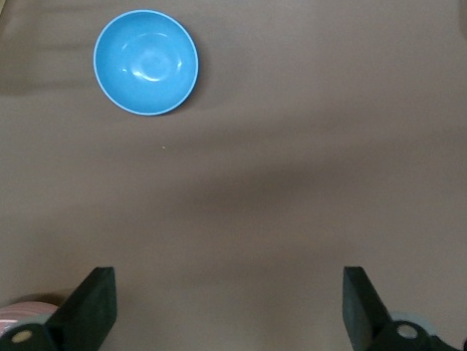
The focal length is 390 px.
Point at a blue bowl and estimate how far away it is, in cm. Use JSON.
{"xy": [144, 62], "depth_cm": 53.7}
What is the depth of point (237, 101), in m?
0.56
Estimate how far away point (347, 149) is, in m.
0.58
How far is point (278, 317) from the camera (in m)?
0.64
